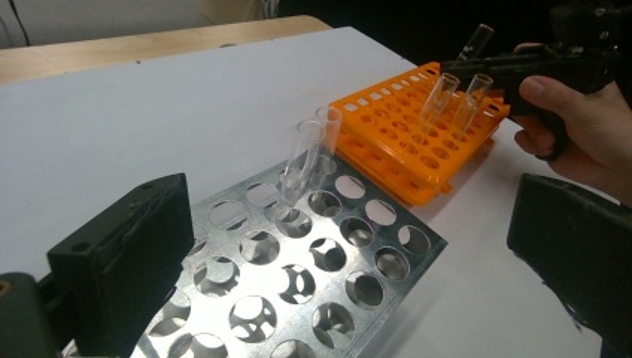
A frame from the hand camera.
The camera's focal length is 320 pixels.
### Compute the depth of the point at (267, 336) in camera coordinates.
I'd say 12.3 centimetres.

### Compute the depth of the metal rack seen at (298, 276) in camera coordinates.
I'd say 14.5 centimetres.

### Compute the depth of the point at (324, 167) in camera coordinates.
I'd say 19.6 centimetres.

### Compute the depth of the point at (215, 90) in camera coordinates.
I'd say 35.9 centimetres.

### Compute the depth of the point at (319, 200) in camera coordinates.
I'd say 18.4 centimetres.

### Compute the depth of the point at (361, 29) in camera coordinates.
I'd say 130.0 centimetres.

